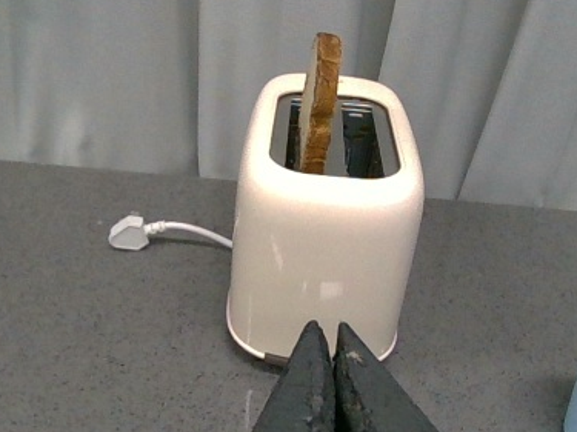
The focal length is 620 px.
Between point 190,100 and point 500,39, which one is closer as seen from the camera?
point 500,39

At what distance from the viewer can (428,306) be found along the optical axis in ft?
1.837

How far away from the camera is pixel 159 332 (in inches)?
19.73

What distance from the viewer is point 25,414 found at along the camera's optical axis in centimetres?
42.0

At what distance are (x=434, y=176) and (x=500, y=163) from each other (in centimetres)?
7.3

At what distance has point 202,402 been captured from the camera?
0.444 meters

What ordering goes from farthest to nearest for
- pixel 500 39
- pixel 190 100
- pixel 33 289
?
pixel 190 100 → pixel 500 39 → pixel 33 289

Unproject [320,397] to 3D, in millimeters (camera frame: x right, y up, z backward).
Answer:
(4, -23, -79)

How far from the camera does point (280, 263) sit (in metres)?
0.418

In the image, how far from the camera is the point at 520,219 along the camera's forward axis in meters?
0.711

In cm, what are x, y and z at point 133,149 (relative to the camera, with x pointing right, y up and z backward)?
(-18.3, 7.8, -71.9)

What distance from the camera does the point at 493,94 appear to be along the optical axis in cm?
66.5

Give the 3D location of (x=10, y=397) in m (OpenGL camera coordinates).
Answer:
(-0.202, -0.132, -0.432)

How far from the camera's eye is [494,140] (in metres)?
0.677

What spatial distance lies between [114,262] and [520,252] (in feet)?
1.361

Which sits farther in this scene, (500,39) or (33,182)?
(33,182)

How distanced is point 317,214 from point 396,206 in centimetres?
5.1

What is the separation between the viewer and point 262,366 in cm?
47.9

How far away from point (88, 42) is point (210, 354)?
14.65 inches

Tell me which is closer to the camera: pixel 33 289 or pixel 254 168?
pixel 254 168

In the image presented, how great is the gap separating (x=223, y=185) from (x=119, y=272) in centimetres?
19.7

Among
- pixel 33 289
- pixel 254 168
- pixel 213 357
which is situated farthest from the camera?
pixel 33 289

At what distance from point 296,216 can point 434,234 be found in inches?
12.16
